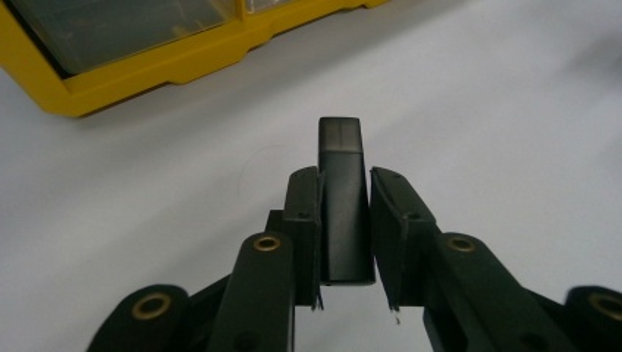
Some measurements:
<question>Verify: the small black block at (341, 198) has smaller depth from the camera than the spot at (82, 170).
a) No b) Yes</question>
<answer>b)</answer>
